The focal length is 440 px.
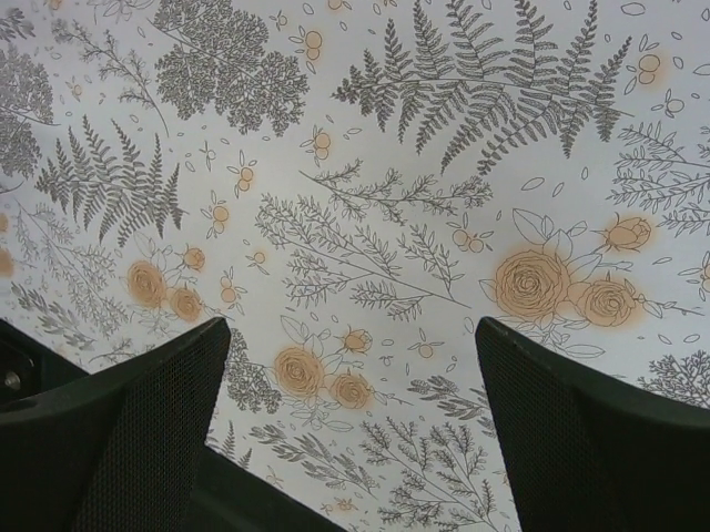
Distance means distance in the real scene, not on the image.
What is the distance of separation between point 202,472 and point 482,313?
0.282m

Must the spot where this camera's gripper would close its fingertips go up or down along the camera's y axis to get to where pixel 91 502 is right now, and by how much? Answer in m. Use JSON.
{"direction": "down", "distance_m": 0.020}

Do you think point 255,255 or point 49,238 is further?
point 49,238

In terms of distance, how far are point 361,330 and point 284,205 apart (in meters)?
0.099

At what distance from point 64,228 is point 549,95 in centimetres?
38.5

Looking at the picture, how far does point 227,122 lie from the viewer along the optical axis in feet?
0.969

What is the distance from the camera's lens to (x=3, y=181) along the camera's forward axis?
38.5 cm

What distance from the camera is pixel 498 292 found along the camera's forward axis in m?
0.258

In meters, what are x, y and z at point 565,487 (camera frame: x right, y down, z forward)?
(0.042, 0.044, 0.087)

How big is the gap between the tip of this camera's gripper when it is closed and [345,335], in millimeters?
153

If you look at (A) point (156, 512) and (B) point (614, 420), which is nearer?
(B) point (614, 420)

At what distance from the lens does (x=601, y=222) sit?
23.2 centimetres

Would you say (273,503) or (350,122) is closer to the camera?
(350,122)

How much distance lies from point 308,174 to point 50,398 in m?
0.222

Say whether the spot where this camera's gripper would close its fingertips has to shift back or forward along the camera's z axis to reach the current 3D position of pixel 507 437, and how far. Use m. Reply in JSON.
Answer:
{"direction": "back", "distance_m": 0.029}

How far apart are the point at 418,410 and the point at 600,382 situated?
21.6cm

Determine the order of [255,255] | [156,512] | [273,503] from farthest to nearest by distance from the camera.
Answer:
[273,503], [255,255], [156,512]

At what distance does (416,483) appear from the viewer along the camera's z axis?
306mm

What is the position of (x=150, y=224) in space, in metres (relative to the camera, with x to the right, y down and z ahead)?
(-0.160, -0.036, 0.338)

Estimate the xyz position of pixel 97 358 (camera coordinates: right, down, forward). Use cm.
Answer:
(-23.5, 8.0, 39.3)

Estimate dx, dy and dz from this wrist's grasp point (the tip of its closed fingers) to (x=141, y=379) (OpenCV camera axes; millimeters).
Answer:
(-44, 4, -58)

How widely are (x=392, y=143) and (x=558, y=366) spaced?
0.625 feet

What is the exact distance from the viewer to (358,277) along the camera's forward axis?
28.7 cm

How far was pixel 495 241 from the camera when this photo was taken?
0.252 m

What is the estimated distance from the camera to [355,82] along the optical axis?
0.854ft

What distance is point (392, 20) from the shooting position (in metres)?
0.246

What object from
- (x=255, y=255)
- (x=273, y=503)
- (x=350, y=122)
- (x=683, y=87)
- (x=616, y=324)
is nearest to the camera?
(x=683, y=87)
